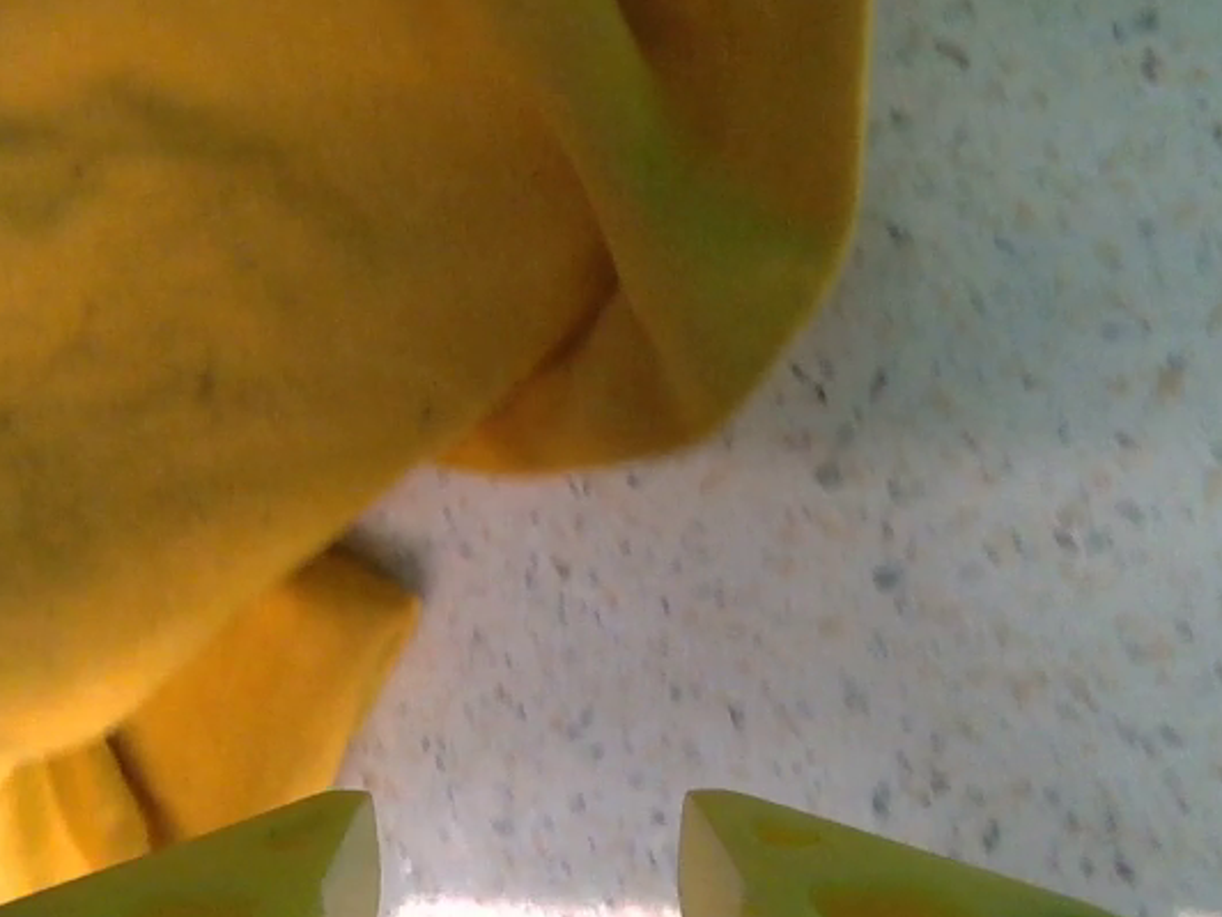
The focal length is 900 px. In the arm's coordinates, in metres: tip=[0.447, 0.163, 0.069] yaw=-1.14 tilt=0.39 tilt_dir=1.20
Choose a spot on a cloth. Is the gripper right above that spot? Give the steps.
Cloth: pixel (175, 240)
Going straight down, the gripper lands at: (620, 657)
Gap right in the image ≈ -0.064 m
Gap up in the image ≈ 0.066 m
Image right, in the arm's axes = (cos(yaw), sin(yaw)) = (cos(-1.14), sin(-1.14)) = (0.418, -0.909)
Image up, in the arm's axes = (-sin(yaw), cos(yaw)) = (0.909, 0.418)
Move = gap right × image right + gap up × image up = -0.064 × (0.418, -0.909) + 0.066 × (0.909, 0.418) = (0.033, 0.086) m
New position = tip + move = (0.447, 0.163) + (0.033, 0.086) = (0.480, 0.249) m
Length of the move = √(0.033² + 0.086²) = 0.092 m
Lined up (within 0.02 m)? 0.092 ≥ 0.02, so no
